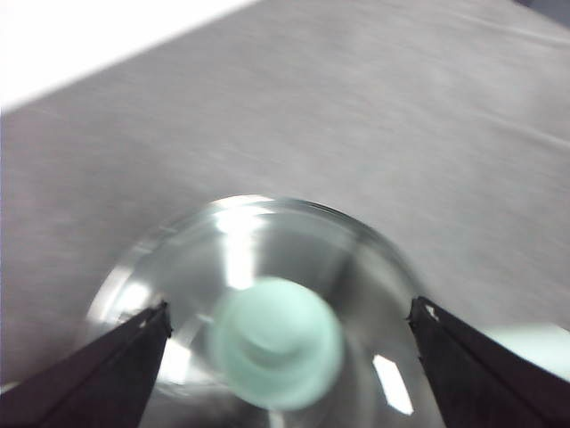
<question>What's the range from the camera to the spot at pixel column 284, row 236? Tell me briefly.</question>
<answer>It's roughly 0.208 m from the lens.</answer>
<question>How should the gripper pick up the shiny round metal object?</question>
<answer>Close the fingers gently on the pale green rounded piece in the middle, and if it turns out to be loose, grip the metal rim instead.</answer>
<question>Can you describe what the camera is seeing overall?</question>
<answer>The view looks down at a shiny, round metal object with a pale green, rounded piece in its middle, resting on a grey surface. Two dark gripper fingers reach in from the bottom corners. A bright white area fills the top left corner, and the picture is somewhat blurry.</answer>
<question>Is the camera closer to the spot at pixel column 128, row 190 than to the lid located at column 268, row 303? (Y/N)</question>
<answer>N</answer>
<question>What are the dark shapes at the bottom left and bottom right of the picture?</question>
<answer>They are the two fingers of the gripper.</answer>
